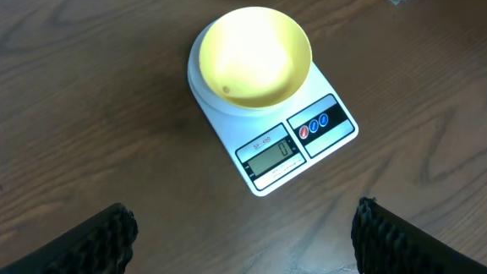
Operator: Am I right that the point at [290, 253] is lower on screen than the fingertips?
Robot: Yes.
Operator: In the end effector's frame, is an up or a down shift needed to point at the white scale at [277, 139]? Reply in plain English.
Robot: To aim directly at the white scale at [277, 139], the end effector must shift, in its own frame, down.
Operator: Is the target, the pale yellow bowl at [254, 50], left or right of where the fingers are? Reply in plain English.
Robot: The pale yellow bowl at [254, 50] is positioned to the gripper's right.
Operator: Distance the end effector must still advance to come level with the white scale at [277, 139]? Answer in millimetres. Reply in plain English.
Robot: The remaining forward travel before the fingers are even with the white scale at [277, 139] is 214 millimetres.
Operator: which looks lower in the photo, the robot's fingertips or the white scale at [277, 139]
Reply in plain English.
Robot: In the photo, the robot's fingertips appear lower than the white scale at [277, 139].
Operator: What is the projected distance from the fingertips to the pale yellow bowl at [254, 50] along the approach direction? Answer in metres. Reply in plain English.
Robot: The pale yellow bowl at [254, 50] lies ahead of the gripper tips, along the gripper axis, by 0.263 metres.
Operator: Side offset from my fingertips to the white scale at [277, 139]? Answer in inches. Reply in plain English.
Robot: The side offset from the fingertips to the white scale at [277, 139] works out to 1.6 inches to the right.
